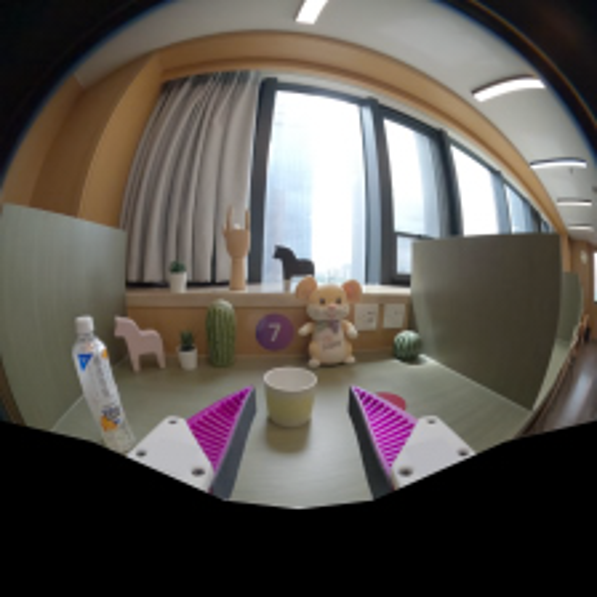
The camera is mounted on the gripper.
- the plush mouse observed depth (centimetres): 65.1
- spatial distance the tabletop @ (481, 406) to the white cup @ (289, 398) (centimetres): 43.4
- farther one between the tabletop and the cactus: cactus
- sensor-to-toy horse distance (centimetres): 51.3
- width (the white cup) (centimetres): 7.7
